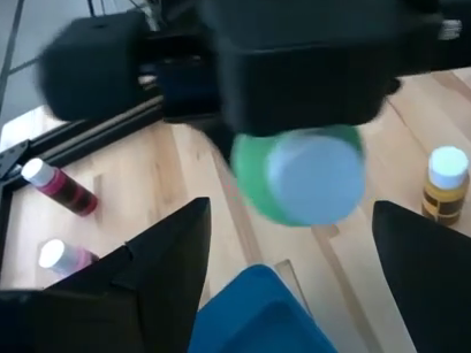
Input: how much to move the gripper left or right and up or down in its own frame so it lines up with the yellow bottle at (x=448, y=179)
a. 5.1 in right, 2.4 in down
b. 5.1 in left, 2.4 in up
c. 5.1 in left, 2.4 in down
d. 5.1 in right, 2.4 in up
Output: a
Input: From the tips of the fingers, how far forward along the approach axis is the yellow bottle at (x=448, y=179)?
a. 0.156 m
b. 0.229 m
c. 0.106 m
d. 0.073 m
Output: a
